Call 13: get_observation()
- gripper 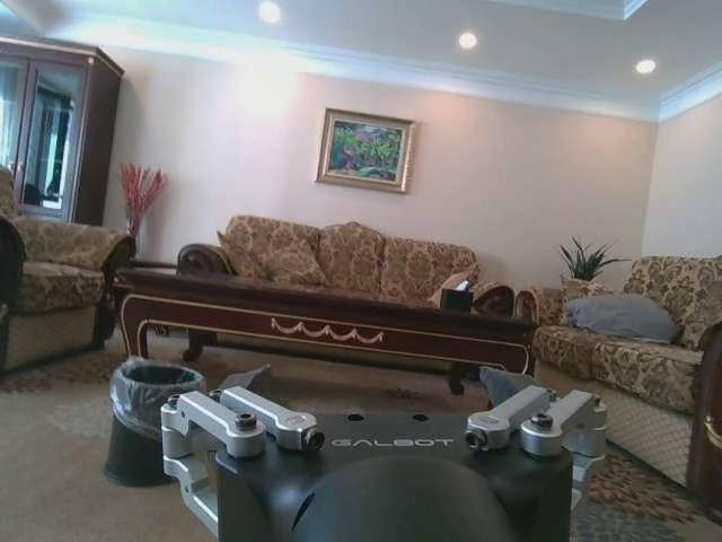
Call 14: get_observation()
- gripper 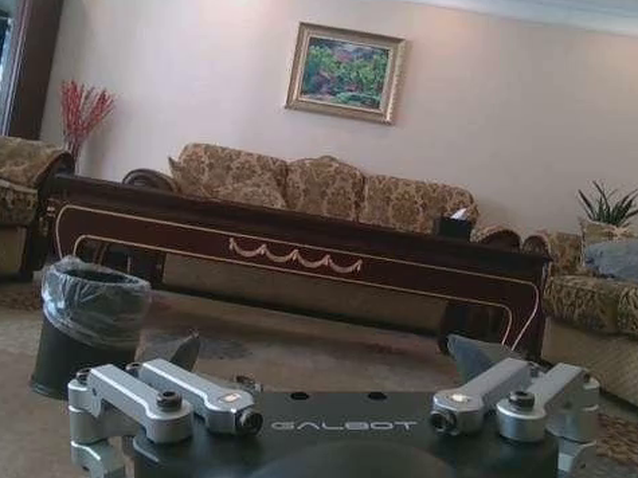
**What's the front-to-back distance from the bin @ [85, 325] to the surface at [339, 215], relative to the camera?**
Relative to the bin @ [85, 325], the surface at [339, 215] is further back by 2.35 m.

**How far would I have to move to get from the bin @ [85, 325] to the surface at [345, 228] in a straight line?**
The straight-line distance between the bin @ [85, 325] and the surface at [345, 228] is 0.89 m.

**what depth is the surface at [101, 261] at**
Measured from the camera, the surface at [101, 261] is 2.89 m away.

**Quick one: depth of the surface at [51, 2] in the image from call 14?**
The surface at [51, 2] in the image from call 14 lies at roughly 3.68 m from the camera.

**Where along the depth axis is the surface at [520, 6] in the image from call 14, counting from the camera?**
The depth of the surface at [520, 6] in the image from call 14 is 3.89 m.

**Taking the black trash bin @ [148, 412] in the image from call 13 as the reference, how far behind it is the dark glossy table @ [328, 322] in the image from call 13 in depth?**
The distance from the camera to the dark glossy table @ [328, 322] in the image from call 13 exceeds that to the black trash bin @ [148, 412] in the image from call 13 by 0.68 m.

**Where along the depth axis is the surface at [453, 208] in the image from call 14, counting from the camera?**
The range from the camera to the surface at [453, 208] in the image from call 14 is 3.37 m.

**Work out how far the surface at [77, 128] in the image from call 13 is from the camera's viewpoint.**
Along the camera's viewing axis, the surface at [77, 128] in the image from call 13 is 3.41 m out.

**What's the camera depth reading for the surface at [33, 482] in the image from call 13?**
The camera sees the surface at [33, 482] in the image from call 13 at a depth of 1.07 m.

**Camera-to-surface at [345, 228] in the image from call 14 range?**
Measured from the camera, the surface at [345, 228] in the image from call 14 is 1.75 m away.

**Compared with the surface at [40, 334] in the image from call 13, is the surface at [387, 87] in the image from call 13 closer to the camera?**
No.

